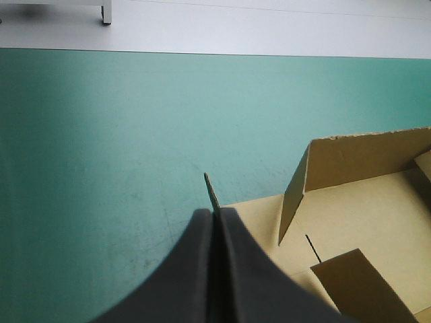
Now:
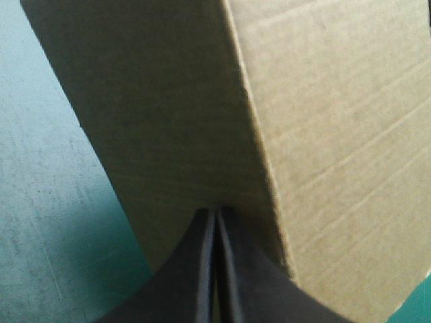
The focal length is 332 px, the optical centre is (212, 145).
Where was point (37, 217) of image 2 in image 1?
hidden
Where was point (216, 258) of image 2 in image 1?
on the gripper
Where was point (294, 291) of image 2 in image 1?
on the gripper
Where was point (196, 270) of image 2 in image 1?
on the gripper
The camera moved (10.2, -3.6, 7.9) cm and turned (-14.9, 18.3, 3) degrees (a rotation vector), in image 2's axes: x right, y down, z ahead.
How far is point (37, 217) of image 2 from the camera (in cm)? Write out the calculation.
Same point in image 1: hidden, so can't triangulate
Depth ~ 33.3 cm
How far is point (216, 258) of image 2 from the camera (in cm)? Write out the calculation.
Same point in image 1: it moves with the camera, so can't triangulate
Depth ~ 10.6 cm
